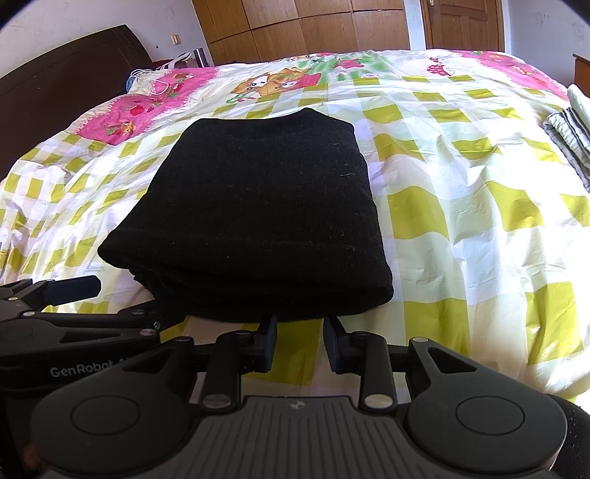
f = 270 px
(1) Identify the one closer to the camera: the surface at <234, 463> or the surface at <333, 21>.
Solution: the surface at <234, 463>
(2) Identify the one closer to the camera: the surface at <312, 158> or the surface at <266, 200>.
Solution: the surface at <266, 200>
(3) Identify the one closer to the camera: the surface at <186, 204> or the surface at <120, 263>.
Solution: the surface at <120, 263>
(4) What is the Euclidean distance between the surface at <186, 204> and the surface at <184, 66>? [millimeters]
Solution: around 1737 mm
